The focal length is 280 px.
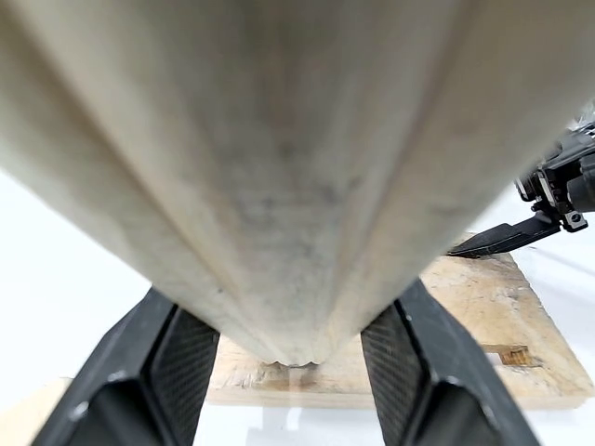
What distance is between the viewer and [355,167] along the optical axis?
37 millimetres

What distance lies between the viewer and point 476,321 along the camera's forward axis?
0.200m

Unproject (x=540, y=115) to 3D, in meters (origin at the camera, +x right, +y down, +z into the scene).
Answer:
(0.028, -0.014, 0.032)

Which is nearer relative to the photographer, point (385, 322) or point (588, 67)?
point (588, 67)

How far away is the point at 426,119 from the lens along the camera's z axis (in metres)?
0.033

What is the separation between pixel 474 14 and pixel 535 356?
0.229 m

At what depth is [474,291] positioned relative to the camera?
218 mm

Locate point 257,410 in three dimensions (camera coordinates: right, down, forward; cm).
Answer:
(-2.3, 9.7, 15.8)

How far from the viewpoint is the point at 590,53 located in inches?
1.10

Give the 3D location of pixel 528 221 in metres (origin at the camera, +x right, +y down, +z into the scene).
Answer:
(0.191, -0.013, 0.233)

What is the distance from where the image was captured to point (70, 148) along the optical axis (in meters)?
0.034

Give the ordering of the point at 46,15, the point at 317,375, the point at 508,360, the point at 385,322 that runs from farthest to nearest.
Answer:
1. the point at 508,360
2. the point at 317,375
3. the point at 385,322
4. the point at 46,15

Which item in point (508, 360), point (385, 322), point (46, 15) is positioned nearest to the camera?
point (46, 15)

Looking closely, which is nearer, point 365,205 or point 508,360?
point 365,205

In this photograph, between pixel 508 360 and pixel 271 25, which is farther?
pixel 508 360

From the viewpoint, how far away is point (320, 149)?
3.4cm

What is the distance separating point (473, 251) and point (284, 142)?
0.261m

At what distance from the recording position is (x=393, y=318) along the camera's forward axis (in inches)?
2.49

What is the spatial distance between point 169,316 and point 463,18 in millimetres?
68

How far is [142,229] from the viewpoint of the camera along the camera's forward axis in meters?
0.045

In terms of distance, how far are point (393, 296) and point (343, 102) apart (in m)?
0.046
